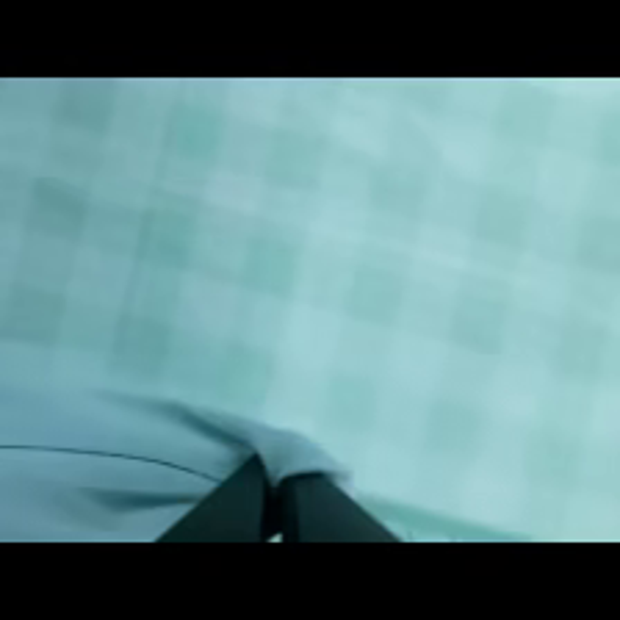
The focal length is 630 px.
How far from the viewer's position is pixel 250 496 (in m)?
0.16

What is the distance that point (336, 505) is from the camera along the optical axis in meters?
0.15

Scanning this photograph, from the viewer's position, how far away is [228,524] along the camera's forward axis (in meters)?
0.14
